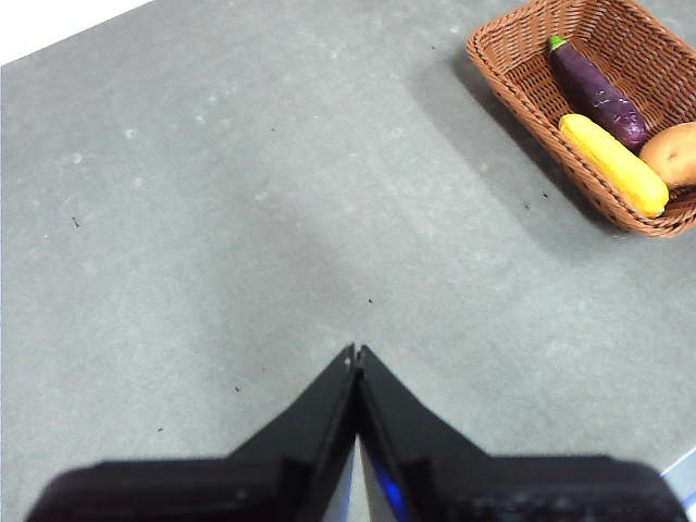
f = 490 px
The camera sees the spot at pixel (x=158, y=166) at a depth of 56.4 cm.
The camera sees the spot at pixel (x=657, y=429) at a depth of 41.8 cm.
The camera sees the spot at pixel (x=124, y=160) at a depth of 57.1 cm.
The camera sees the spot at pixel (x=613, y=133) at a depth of 49.9 cm.
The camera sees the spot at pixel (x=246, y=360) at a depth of 46.2 cm.
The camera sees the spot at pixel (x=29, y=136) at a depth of 59.4 cm.
